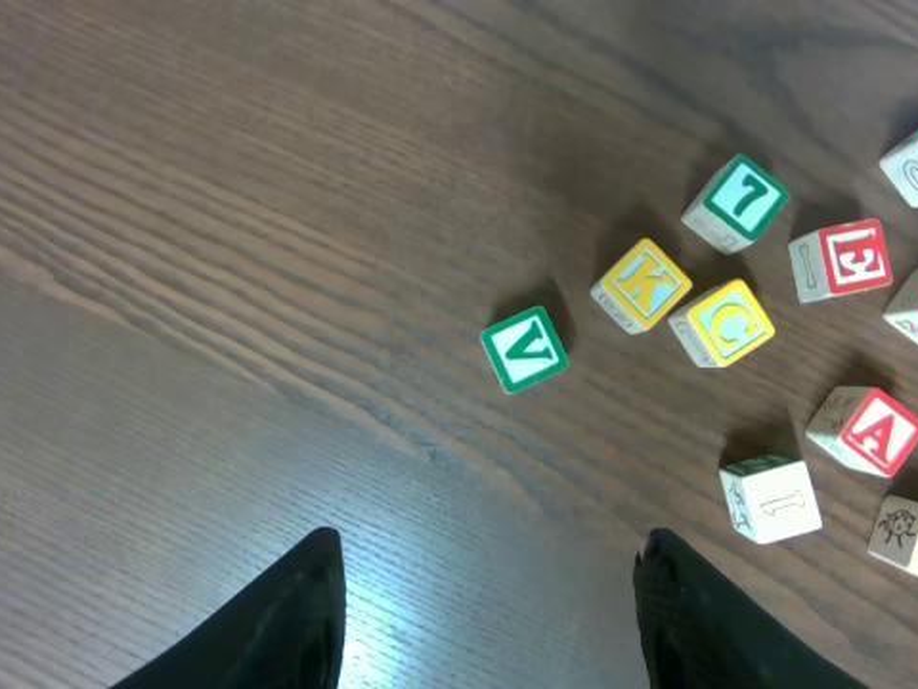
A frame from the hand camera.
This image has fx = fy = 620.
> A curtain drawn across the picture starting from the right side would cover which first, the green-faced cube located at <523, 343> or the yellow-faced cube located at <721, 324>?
the yellow-faced cube
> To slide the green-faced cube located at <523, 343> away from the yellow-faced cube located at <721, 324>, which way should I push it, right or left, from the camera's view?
left
